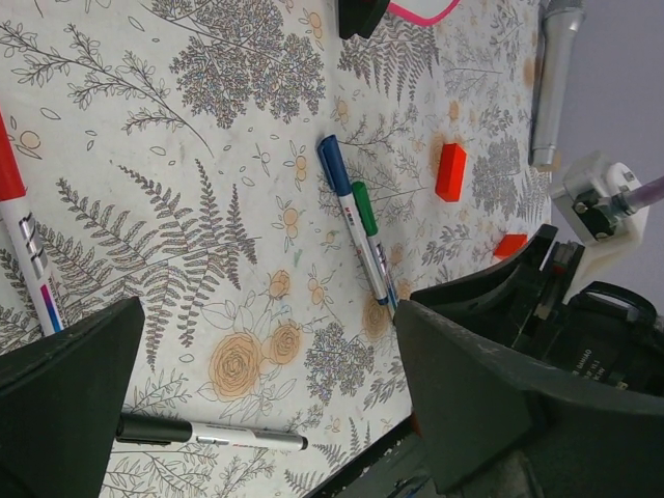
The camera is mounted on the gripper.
My fingers vs the black marker seen at (216, 434): how far apart, left to right in centimetres? Number only. Use signs: + is left. If something is missing from the image, reply "NOT_FOUND".
2.9

Is a red marker visible? (Y/N)
Y.

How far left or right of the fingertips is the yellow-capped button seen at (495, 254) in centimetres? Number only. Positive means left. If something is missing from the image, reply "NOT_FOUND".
NOT_FOUND

